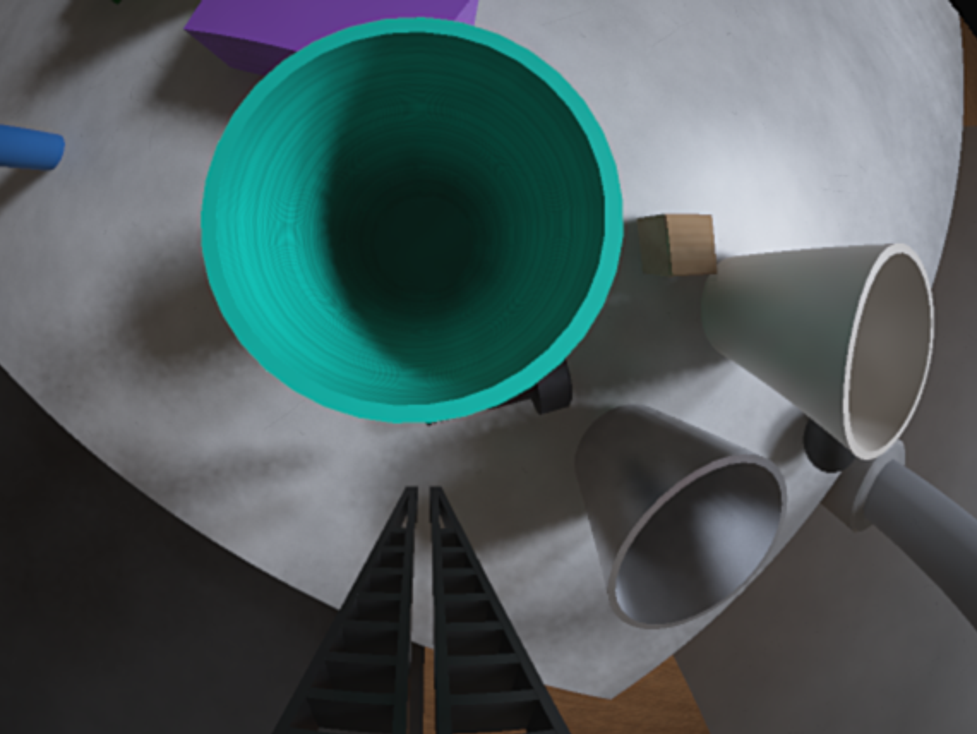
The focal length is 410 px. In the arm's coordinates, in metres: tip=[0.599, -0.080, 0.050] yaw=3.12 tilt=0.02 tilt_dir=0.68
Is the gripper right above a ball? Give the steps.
Ball: at (825, 450)
Going straight down, the gripper lands at: (426, 431)
Gap right in the picture ~ 0.236 m
Gap up in the picture ~ 0.003 m
Picture right, in the arm's axes = (cos(yaw), sin(yaw)) = (cos(3.12), sin(3.12)) = (-1.000, 0.022)
Picture up, in the arm's axes = (-sin(yaw), cos(yaw)) = (-0.022, -1.000)
Move = gap right * picture right + gap up * picture up = 0.236 * (-1.000, 0.022) + 0.003 * (-0.022, -1.000) = (-0.236, 0.002) m
New position = tip + move = (0.599, -0.080) + (-0.236, 0.002) = (0.363, -0.078) m
Length of the move = sqrt((-0.236)**2 + 0.002**2) = 0.236 m
Lined up (within 0.02 m)? 0.236 >= 0.02, so no
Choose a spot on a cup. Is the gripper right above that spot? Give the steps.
Cup: at (391, 199)
Going straight down, the gripper lands at: (426, 431)
Gap right in the picture ~ -0.015 m
Gap up in the picture ~ 0.101 m
Picture right, in the arm's axes = (cos(yaw), sin(yaw)) = (cos(3.12), sin(3.12)) = (-1.000, 0.022)
Picture up, in the arm's axes = (-sin(yaw), cos(yaw)) = (-0.022, -1.000)
Move = gap right * picture right + gap up * picture up = -0.015 * (-1.000, 0.022) + 0.101 * (-0.022, -1.000) = (0.013, -0.101) m
New position = tip + move = (0.599, -0.080) + (0.013, -0.101) = (0.612, -0.181) m
Length of the move = sqrt(0.013**2 + (-0.101)**2) = 0.102 m
Lined up (within 0.02 m)? 0.102 >= 0.02, so no
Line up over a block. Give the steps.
Block: at (299, 23)
Going straight down, the gripper lands at: (426, 431)
Gap right in the picture ~ -0.047 m
Gap up in the picture ~ 0.166 m
Picture right, in the arm's axes = (cos(yaw), sin(yaw)) = (cos(3.12), sin(3.12)) = (-1.000, 0.022)
Picture up, in the arm's axes = (-sin(yaw), cos(yaw)) = (-0.022, -1.000)
Move = gap right * picture right + gap up * picture up = -0.047 * (-1.000, 0.022) + 0.166 * (-0.022, -1.000) = (0.043, -0.167) m
New position = tip + move = (0.599, -0.080) + (0.043, -0.167) = (0.642, -0.247) m
Length of the move = sqrt(0.043**2 + (-0.167)**2) = 0.172 m
Lined up before moving (within 0.02 m)? 0.172 >= 0.02, so no
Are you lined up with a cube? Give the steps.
Cube: at (677, 244)
Going straight down, the gripper lands at: (426, 431)
Gap right in the picture ~ 0.098 m
Gap up in the picture ~ 0.093 m
Picture right, in the arm's axes = (cos(yaw), sin(yaw)) = (cos(3.12), sin(3.12)) = (-1.000, 0.022)
Picture up, in the arm's axes = (-sin(yaw), cos(yaw)) = (-0.022, -1.000)
Move = gap right * picture right + gap up * picture up = 0.098 * (-1.000, 0.022) + 0.093 * (-0.022, -1.000) = (-0.100, -0.091) m
New position = tip + move = (0.599, -0.080) + (-0.100, -0.091) = (0.499, -0.171) m
Length of the move = sqrt((-0.100)**2 + (-0.091)**2) = 0.135 m
Lined up (within 0.02 m)? 0.135 >= 0.02, so no
